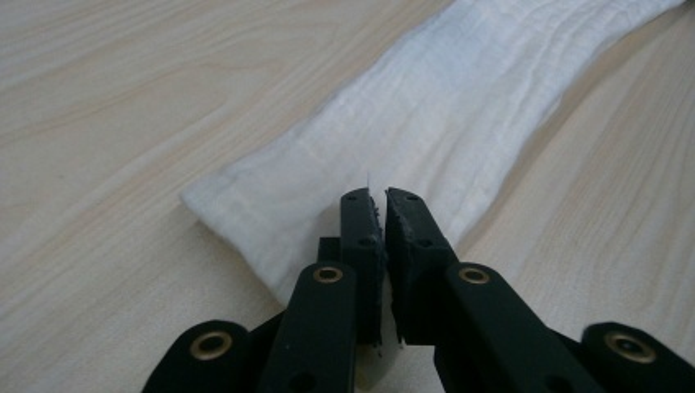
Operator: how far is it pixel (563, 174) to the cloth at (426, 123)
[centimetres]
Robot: 6.0 cm
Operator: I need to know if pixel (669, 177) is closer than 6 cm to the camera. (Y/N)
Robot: N
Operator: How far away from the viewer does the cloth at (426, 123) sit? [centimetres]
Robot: 13.3 cm
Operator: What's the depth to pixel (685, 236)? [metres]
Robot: 0.133 m
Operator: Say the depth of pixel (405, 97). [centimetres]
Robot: 14.2 cm
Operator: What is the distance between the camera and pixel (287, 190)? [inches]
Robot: 4.1 in
